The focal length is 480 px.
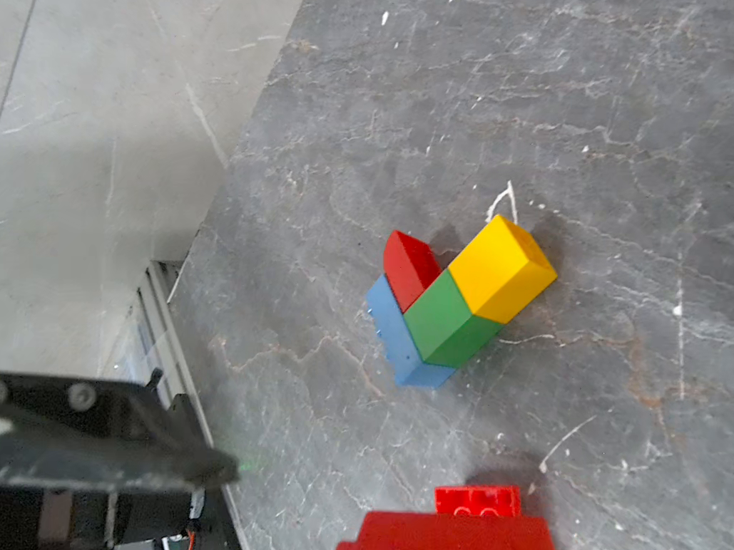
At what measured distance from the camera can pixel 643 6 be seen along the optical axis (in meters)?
0.232

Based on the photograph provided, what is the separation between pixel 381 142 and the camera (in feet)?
1.211

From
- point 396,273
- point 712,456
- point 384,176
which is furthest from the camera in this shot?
point 384,176

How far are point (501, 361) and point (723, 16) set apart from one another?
182mm

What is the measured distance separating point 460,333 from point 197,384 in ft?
1.162

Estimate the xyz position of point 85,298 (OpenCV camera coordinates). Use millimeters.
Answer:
(-347, 33, 673)

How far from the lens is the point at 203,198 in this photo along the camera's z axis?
0.669 m

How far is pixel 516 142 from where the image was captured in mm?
274

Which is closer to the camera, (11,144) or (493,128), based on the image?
(493,128)

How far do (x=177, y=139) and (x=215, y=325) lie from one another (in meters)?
0.234

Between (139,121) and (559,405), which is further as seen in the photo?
(139,121)

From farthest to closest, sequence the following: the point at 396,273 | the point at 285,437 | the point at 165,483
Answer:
the point at 285,437
the point at 396,273
the point at 165,483

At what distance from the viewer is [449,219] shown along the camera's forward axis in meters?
0.302

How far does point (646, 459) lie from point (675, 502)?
0.019 meters

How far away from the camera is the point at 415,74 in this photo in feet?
1.171

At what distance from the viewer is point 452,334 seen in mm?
242

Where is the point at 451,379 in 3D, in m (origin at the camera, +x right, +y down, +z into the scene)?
(0.050, 0.058, 0.274)

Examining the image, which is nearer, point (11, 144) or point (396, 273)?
point (396, 273)

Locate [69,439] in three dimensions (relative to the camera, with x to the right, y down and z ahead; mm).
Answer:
(-62, 33, 111)

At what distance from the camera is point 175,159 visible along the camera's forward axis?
0.632 m

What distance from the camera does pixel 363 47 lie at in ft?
1.357

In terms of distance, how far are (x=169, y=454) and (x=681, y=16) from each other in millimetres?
267

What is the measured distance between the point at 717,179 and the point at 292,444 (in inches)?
12.71
